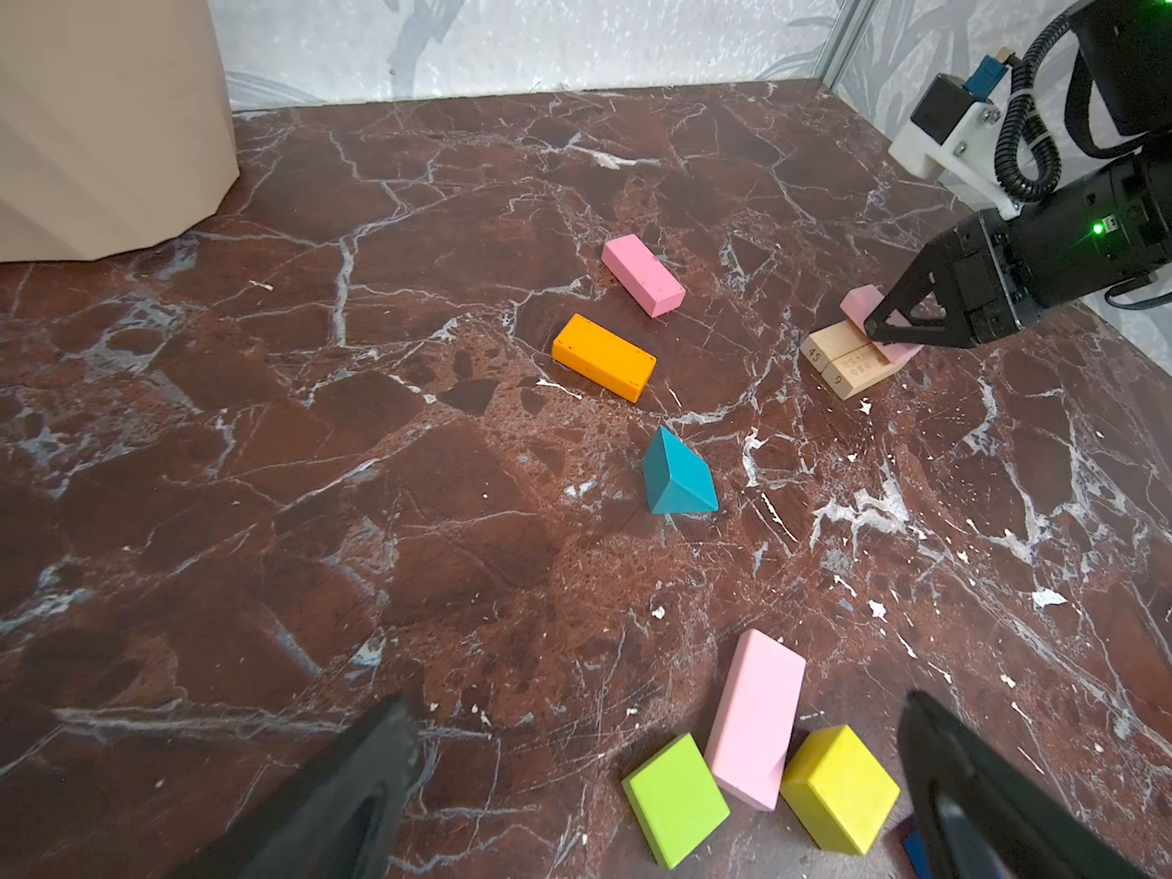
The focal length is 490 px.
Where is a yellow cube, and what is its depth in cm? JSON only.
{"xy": [841, 792], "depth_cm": 19.4}
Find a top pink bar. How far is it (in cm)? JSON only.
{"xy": [860, 300], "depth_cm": 36.6}
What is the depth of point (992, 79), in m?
0.273
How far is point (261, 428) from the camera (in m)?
0.232
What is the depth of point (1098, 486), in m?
0.391
